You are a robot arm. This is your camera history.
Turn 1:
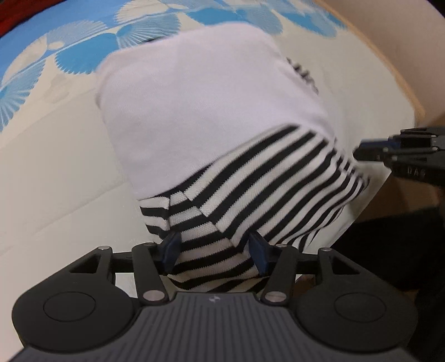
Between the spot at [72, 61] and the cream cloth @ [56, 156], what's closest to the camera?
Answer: The cream cloth @ [56, 156], by the look of it.
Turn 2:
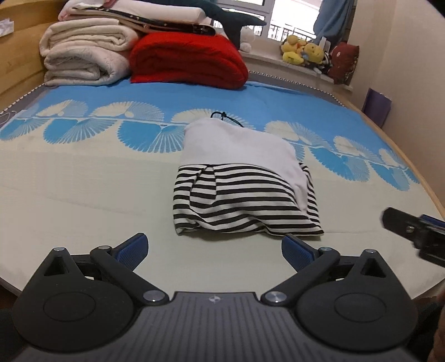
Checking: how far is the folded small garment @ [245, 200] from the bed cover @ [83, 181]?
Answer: I get 33.6 cm.
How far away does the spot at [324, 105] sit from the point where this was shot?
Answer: Its depth is about 106.1 cm.
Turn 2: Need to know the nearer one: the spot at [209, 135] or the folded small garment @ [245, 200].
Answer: The folded small garment @ [245, 200], it seems.
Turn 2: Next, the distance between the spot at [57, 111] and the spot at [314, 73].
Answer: My estimate is 163.8 cm.
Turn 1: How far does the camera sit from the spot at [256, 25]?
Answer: About 37.2 cm.
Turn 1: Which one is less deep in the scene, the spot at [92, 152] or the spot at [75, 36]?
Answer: The spot at [92, 152], it seems.
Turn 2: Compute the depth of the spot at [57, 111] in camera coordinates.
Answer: Maybe 59.1 cm.
